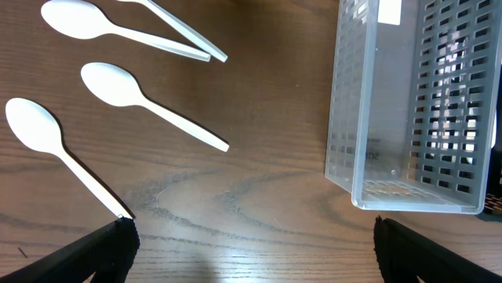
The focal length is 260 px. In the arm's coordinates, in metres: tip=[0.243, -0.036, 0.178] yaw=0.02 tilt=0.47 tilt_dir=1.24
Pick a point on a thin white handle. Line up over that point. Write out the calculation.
Thin white handle: at (173, 118)
Going straight down, the gripper lands at: (222, 169)
Error right in the image ≈ -0.052 m
Error up in the image ≈ 0.055 m
Image right, in the arm's axes = (cos(yaw), sin(yaw)) = (cos(0.02), sin(0.02)) = (1.000, 0.020)
Image up, in the arm's axes = (-sin(yaw), cos(yaw)) = (-0.020, 1.000)
Move = error right × image right + error up × image up = -0.052 × (1.000, 0.020) + 0.055 × (-0.020, 1.000) = (-0.053, 0.054) m
Goal = tip + move = (0.243, -0.036) + (-0.053, 0.054) = (0.190, 0.018) m
Distance to move = √((-0.053)² + 0.054²) = 0.076 m
Lined up before moving (within 0.02 m)? 0.076 ≥ 0.02, so no
